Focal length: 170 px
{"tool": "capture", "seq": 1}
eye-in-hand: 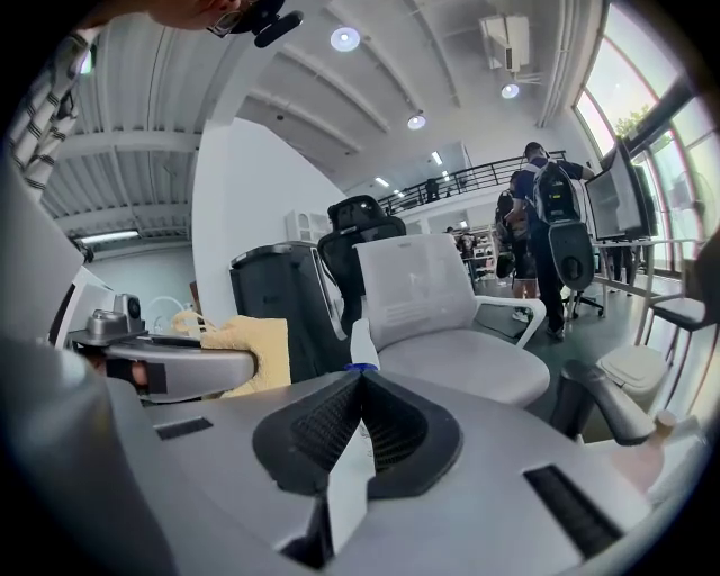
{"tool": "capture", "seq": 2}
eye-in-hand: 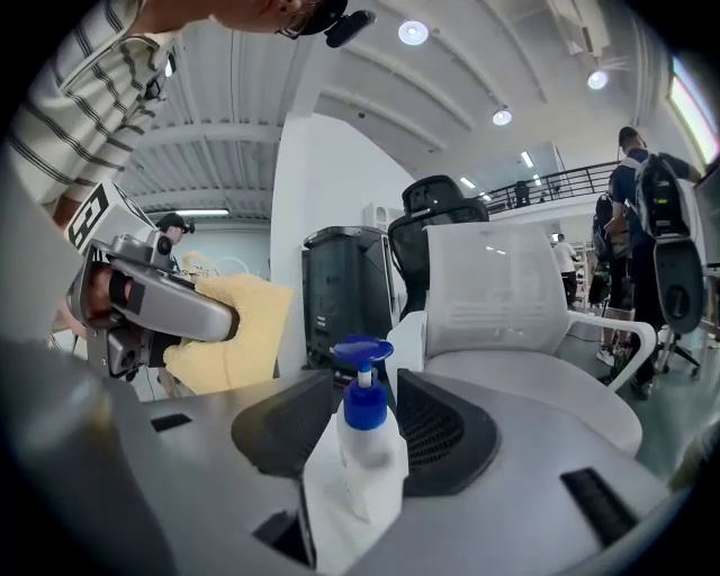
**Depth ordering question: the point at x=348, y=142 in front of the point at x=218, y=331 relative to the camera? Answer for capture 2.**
nope

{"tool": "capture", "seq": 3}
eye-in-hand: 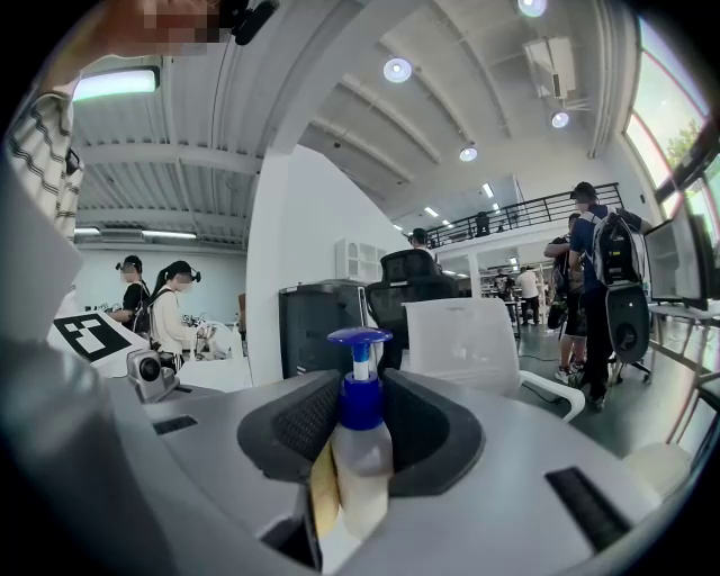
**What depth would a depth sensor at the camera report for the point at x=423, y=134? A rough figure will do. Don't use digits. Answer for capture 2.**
three thousand eight hundred fifty-three millimetres

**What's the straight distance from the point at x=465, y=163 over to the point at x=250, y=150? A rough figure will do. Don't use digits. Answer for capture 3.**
five thousand seven hundred ninety-eight millimetres

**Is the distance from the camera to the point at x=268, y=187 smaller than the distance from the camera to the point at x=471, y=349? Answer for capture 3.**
nope

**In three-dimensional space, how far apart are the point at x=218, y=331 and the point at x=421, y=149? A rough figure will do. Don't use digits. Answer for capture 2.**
six thousand four hundred ninety-seven millimetres

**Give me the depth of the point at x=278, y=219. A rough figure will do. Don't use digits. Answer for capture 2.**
one thousand one hundred sixty-nine millimetres

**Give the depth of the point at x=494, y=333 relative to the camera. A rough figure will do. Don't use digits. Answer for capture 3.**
five hundred seventy-two millimetres

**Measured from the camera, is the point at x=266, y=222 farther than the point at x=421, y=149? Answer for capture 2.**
nope

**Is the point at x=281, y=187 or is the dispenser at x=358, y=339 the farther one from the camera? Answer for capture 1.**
the point at x=281, y=187

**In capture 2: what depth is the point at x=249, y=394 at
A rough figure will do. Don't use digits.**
sixty-two millimetres

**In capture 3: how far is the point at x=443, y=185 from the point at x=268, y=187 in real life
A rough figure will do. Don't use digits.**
five thousand six hundred fifty-four millimetres

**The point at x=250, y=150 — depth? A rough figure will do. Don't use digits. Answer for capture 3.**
one thousand three hundred thirty-five millimetres

